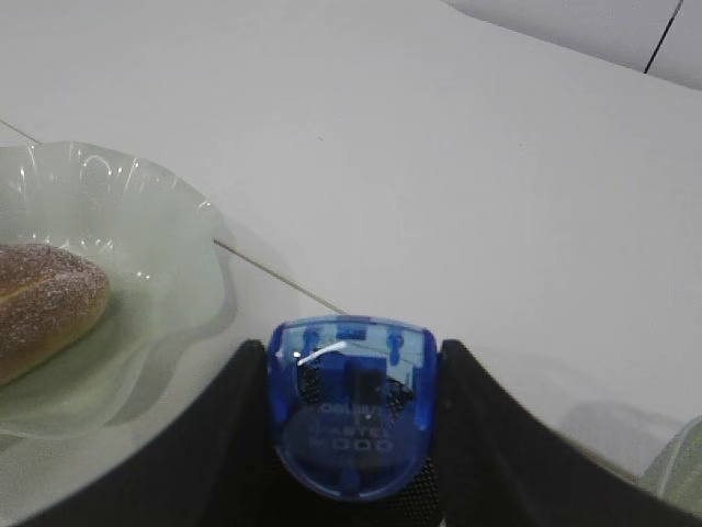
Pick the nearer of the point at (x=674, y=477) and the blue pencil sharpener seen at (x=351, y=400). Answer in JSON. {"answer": "blue pencil sharpener seen at (x=351, y=400)"}
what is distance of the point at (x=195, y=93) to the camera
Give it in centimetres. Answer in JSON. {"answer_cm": 53.0}
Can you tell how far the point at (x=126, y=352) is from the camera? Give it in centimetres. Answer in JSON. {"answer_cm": 30.1}
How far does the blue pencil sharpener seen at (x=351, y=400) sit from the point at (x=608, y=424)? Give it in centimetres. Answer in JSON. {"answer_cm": 26.0}
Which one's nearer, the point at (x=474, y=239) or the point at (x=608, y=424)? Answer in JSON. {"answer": "point at (x=608, y=424)"}
